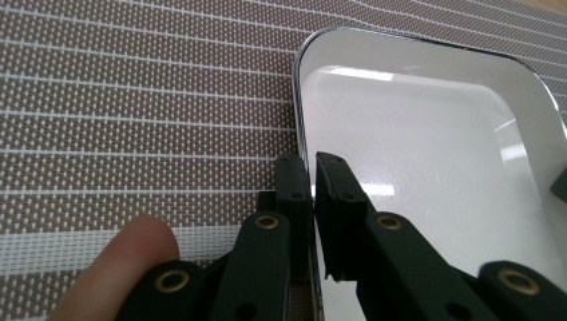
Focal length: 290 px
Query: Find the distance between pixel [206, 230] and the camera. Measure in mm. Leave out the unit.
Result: 99
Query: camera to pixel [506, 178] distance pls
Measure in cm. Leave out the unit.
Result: 15.2
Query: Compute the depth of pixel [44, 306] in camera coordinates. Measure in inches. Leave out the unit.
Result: 3.2
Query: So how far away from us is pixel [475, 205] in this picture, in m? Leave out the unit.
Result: 0.141
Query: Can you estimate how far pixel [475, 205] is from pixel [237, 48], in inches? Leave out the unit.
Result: 5.3
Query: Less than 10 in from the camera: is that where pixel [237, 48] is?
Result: yes
